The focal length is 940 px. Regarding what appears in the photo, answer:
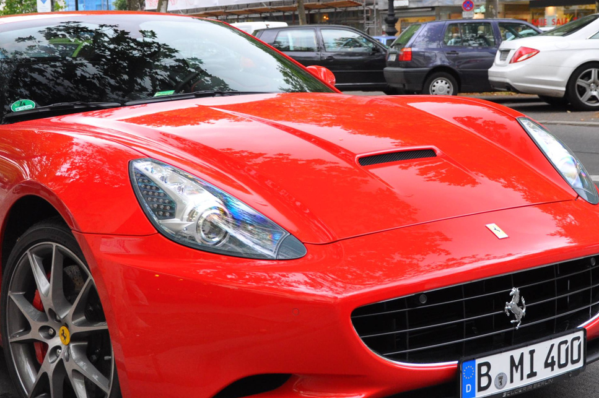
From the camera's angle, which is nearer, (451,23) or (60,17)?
(60,17)

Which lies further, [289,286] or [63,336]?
[63,336]

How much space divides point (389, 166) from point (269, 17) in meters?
57.5

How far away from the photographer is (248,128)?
3.15 m

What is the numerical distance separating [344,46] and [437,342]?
1711cm

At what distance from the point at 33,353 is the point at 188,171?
0.85 meters

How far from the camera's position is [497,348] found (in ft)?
8.60

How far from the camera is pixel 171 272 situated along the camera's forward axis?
2.48 meters

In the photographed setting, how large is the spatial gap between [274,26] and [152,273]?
59.8 ft

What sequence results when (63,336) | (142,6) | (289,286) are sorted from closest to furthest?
(289,286) < (63,336) < (142,6)

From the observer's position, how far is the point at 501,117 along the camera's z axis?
3528 mm

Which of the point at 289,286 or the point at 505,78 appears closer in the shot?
the point at 289,286

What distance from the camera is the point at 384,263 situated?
2494mm

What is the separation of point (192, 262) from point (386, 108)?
4.41 ft

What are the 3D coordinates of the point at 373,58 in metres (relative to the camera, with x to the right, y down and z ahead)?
(1.53, -2.89, 19.29)

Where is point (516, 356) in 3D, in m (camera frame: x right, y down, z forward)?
(0.60, 0.44, 2.64)

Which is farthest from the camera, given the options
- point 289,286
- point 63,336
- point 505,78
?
point 505,78

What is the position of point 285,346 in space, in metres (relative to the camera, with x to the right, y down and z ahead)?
(-0.04, 0.38, 2.42)

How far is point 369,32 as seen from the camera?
50.7m

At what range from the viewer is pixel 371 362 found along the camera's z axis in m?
2.44

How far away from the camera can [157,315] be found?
8.22 ft

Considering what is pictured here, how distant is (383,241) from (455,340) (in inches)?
13.0

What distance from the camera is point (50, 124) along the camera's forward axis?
325 centimetres
